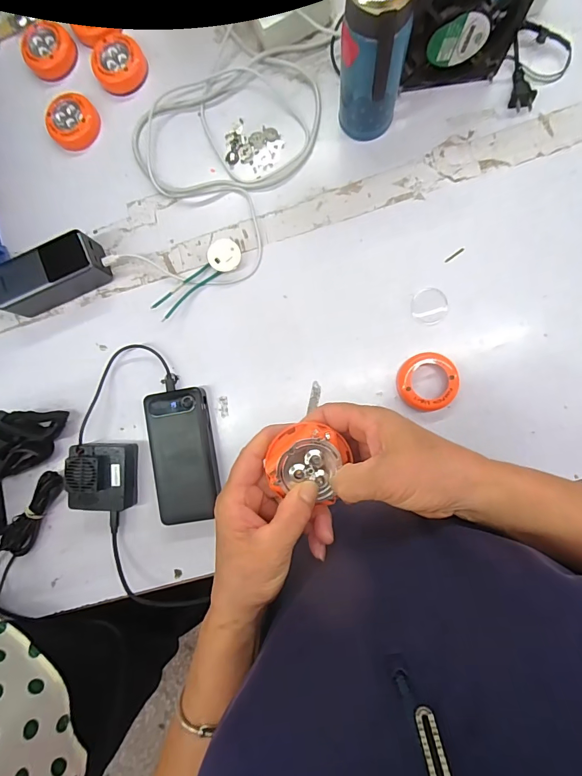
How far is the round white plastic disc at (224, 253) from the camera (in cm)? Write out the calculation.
Edges: (223, 238), (223, 273)
Actual size: about 4.3 cm
Size in the image = 273 - 238 = 35 px
Focal length: about 390 px
Distance from the camera = focal length * actual size / size in the image = 390 * 4.3 / 35 = 47.9 cm
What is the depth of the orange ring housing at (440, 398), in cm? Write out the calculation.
Edges: (395, 382), (459, 382)
Actual size: about 7.3 cm
Size in the image = 459 - 395 = 64 px
Distance from the camera = focal length * actual size / size in the image = 390 * 7.3 / 64 = 44.5 cm
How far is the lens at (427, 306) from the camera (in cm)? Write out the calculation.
Edges: (430, 287), (430, 325)
Actual size: about 4.5 cm
Size in the image = 325 - 287 = 38 px
Distance from the camera = focal length * actual size / size in the image = 390 * 4.5 / 38 = 46.2 cm
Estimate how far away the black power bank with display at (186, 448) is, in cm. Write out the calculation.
Edges: (174, 390), (193, 522)
Actual size: about 16.1 cm
Size in the image = sqrt((193 - 174)^2 + (522 - 390)^2) = 133 px
Distance from the camera = focal length * actual size / size in the image = 390 * 16.1 / 133 = 47.2 cm
